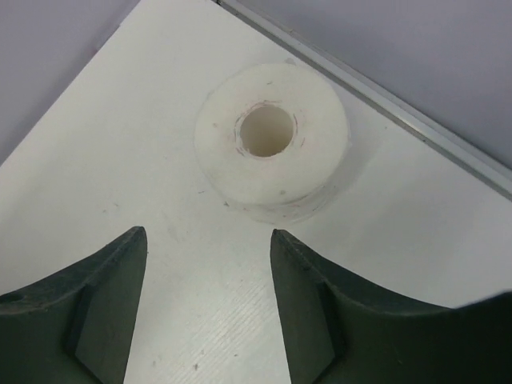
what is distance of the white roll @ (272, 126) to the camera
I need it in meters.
approx. 0.257 m
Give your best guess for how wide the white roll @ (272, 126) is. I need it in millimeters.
approx. 109 mm
